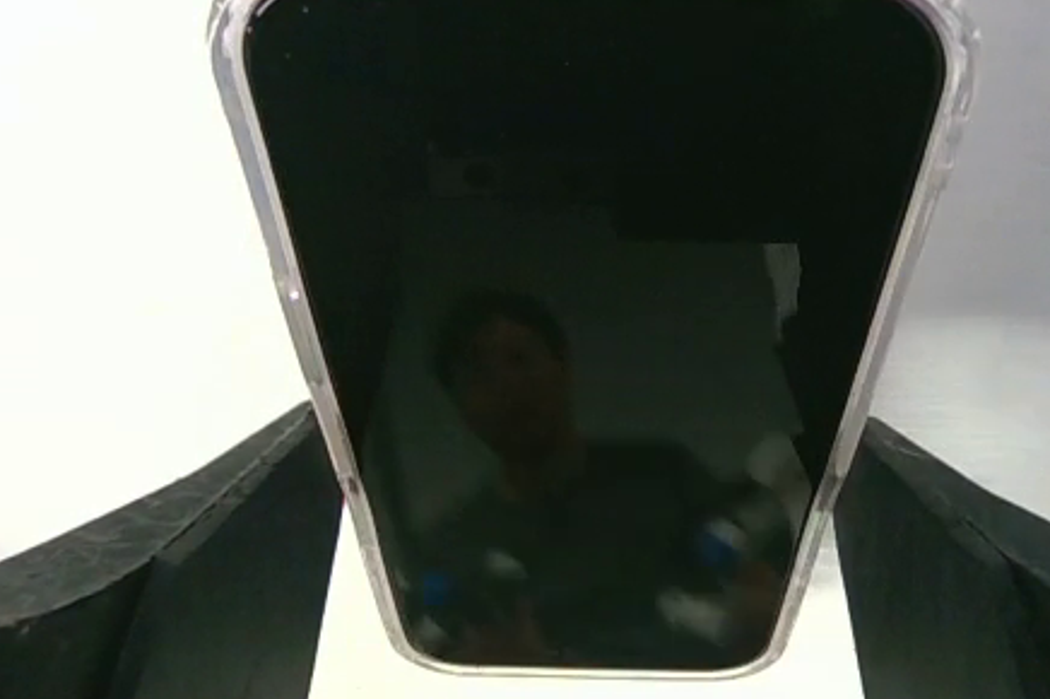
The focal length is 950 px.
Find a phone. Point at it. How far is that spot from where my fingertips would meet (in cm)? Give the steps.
Where the fingertips would meet: at (592, 432), depth ≈ 14.9 cm
Phone: at (598, 169), depth ≈ 9.8 cm
Forward = object depth − fingertip depth = 9.8 − 14.9 = -5.1 cm
Right of the fingertips ≈ 0.2 cm
Down from the fingertips ≈ -3.3 cm
Distance = √(forward² + right² + down²) = √((-5.1)² + 0.2² + (-3.3)²) = 6.1 cm
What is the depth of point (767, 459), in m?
0.129
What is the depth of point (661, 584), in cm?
15.1
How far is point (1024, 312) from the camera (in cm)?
16.3
